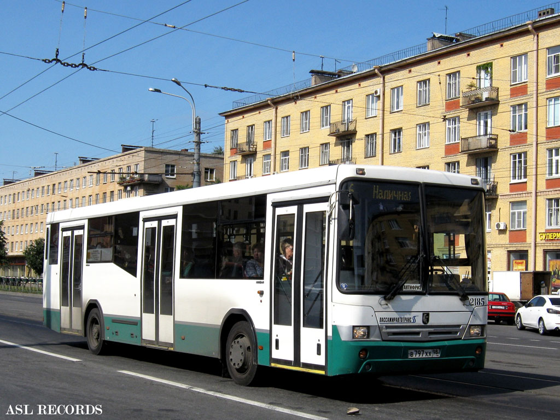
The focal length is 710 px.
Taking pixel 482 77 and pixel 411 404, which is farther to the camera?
pixel 482 77

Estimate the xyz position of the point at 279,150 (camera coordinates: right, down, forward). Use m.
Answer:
(-0.02, -4.79, 57.59)

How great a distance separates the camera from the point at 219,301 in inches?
429

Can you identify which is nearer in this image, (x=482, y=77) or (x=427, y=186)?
(x=427, y=186)

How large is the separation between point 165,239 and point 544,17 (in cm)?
3424

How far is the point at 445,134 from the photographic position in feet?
150

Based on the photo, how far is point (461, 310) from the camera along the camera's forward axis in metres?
9.09

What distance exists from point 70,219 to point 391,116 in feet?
116

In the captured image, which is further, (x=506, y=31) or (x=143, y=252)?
(x=506, y=31)

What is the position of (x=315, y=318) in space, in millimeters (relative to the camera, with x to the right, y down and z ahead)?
(440, 1356, 8914)

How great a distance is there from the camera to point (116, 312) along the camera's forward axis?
1401cm

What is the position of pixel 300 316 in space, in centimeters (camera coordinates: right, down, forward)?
(26, 138, 919)

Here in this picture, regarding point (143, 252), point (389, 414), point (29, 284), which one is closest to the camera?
point (389, 414)

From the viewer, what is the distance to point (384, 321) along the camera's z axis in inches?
336

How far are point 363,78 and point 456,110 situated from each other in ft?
26.7

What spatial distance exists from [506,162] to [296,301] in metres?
36.0

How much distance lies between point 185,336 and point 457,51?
37459 millimetres

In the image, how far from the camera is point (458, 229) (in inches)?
365

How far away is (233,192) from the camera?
11.0m

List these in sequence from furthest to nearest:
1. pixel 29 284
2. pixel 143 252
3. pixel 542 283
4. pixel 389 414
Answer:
pixel 29 284 > pixel 542 283 > pixel 143 252 > pixel 389 414

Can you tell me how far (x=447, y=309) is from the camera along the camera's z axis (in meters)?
8.98

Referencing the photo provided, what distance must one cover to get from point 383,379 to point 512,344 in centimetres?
918

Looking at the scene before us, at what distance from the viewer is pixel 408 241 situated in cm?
881
